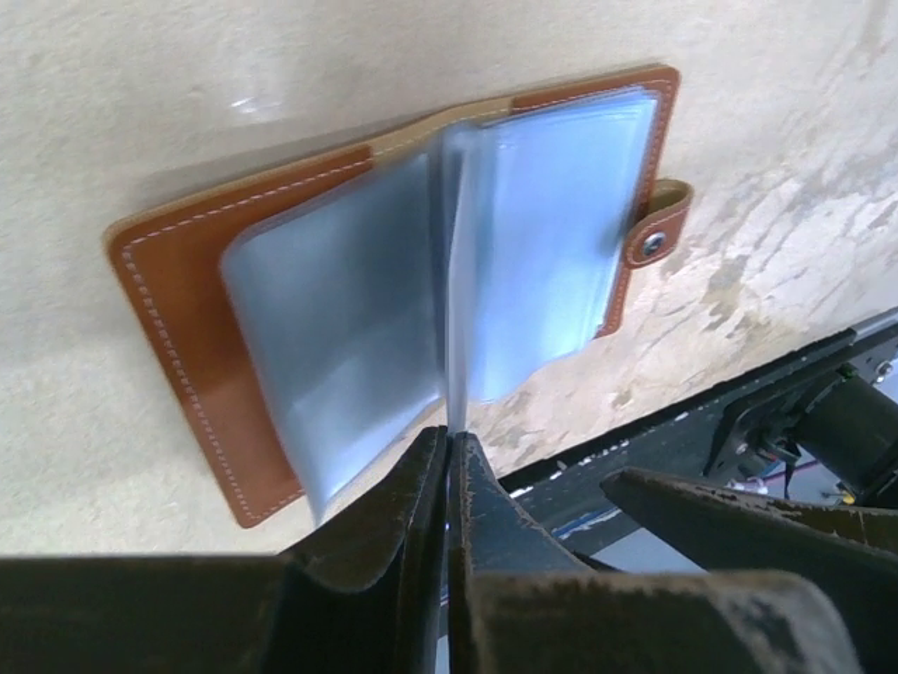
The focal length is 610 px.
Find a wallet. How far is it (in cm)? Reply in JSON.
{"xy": [366, 284], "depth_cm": 16.5}
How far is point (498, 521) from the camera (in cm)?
8.7
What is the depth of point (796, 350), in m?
0.390
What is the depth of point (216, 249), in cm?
13.8
